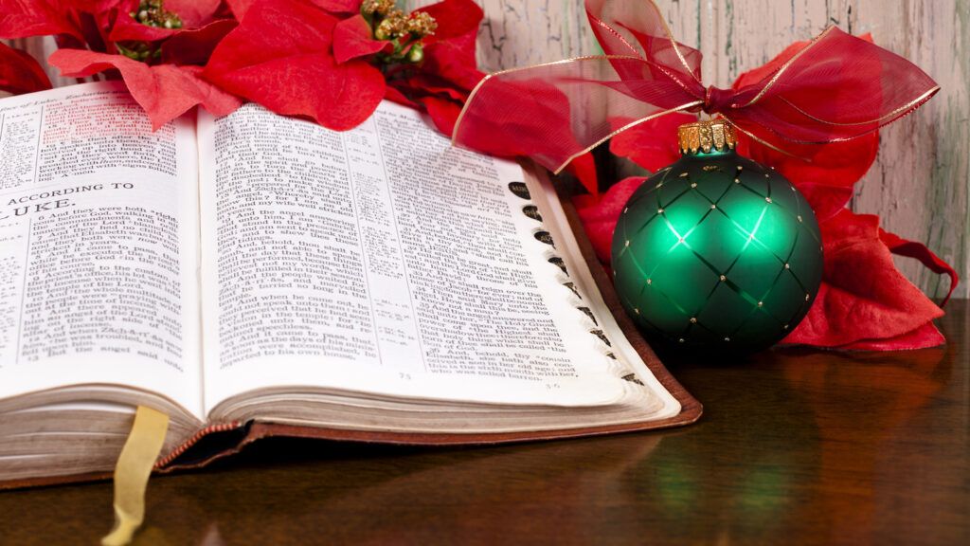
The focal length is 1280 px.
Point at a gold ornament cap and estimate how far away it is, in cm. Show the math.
Pixel: (706, 136)
Opposite edges: (678, 138), (735, 135)
Apparent span = √((735 − 678)² + (138 − 135)²) = 57 px
Actual span ≈ 2.2 cm
Depth = focal length × actual span ÷ apparent span = 1280 × 2.2 ÷ 57 = 49.4 cm
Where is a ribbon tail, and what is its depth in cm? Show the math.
Pixel: (566, 106)
Opposite edges: (456, 127), (700, 90)
Apparent span = √((700 − 456)² + (127 − 90)²) = 247 px
Actual span ≈ 9.9 cm
Depth = focal length × actual span ÷ apparent span = 1280 × 9.9 ÷ 247 = 51.3 cm
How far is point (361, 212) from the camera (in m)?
0.488
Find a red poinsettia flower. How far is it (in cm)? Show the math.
Pixel: (847, 234)
Opposite edges: (629, 129), (940, 313)
Apparent span = √((940 − 629)² + (313 − 129)²) = 361 px
Actual span ≈ 14.6 cm
Depth = focal length × actual span ÷ apparent span = 1280 × 14.6 ÷ 361 = 51.8 cm
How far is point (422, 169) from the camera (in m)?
0.527
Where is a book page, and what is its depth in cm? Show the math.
Pixel: (379, 268)
Opposite edges: (202, 198), (627, 385)
Apparent span = √((627 − 202)² + (385 − 198)²) = 464 px
Actual span ≈ 17.0 cm
Depth = focal length × actual span ÷ apparent span = 1280 × 17.0 ÷ 464 = 46.9 cm
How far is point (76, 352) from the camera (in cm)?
41.3
